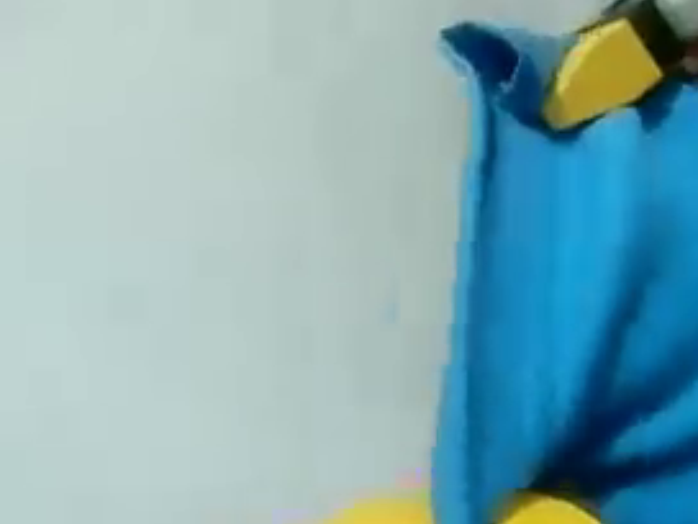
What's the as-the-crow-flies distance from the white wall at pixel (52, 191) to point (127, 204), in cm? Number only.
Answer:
10.3
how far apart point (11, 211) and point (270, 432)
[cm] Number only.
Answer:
41.8
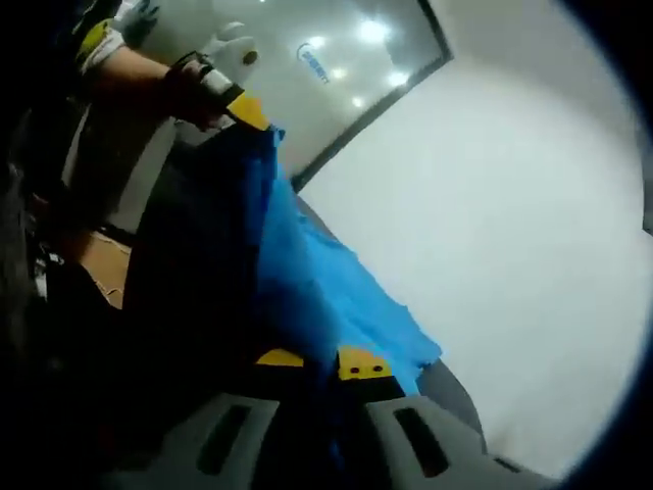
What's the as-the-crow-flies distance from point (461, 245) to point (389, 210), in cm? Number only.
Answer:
31.8
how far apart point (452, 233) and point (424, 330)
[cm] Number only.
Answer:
33.9
